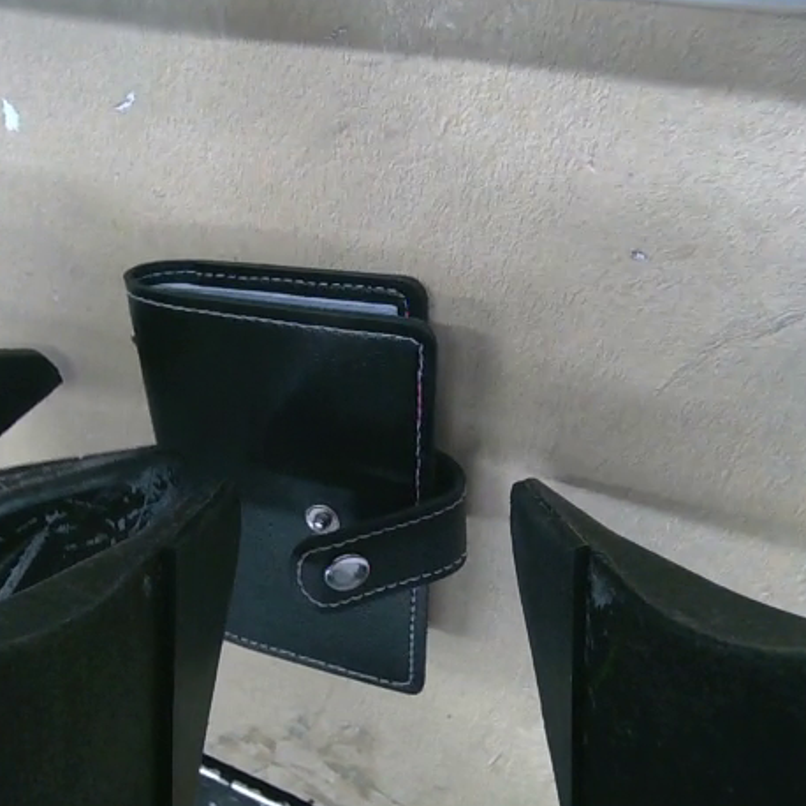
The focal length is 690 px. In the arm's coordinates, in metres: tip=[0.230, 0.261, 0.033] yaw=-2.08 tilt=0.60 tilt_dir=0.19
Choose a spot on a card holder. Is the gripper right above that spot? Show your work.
Card holder: pixel (280, 410)
Going straight down, the gripper lands at: (380, 485)
Error right in the picture ≈ -0.024 m
Error up in the picture ≈ 0.014 m
Picture right, in the arm's axes = (cos(yaw), sin(yaw)) = (cos(-2.08), sin(-2.08)) = (-0.487, -0.873)
Picture up, in the arm's axes = (-sin(yaw), cos(yaw)) = (0.873, -0.487)
Move = error right * picture right + error up * picture up = -0.024 * (-0.487, -0.873) + 0.014 * (0.873, -0.487) = (0.024, 0.014) m
Target = tip + move = (0.230, 0.261) + (0.024, 0.014) = (0.254, 0.275) m
Distance to move = sqrt(0.024^2 + 0.014^2) = 0.028 m
Lined up (within 0.02 m)? 0.028 >= 0.02, so no
